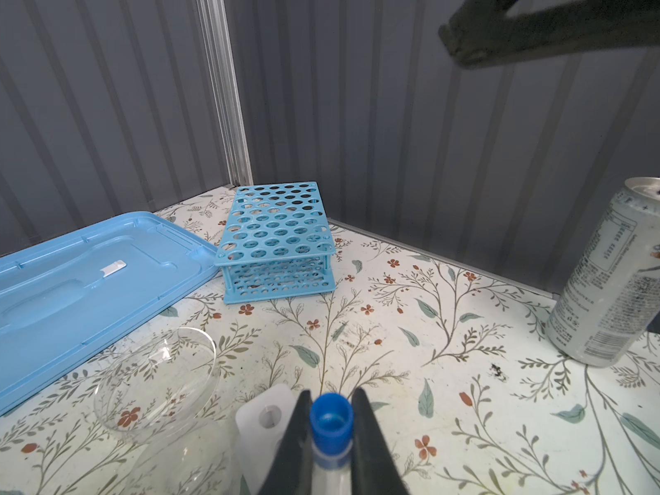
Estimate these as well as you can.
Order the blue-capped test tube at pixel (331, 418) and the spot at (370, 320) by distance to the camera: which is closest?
The blue-capped test tube at pixel (331, 418).
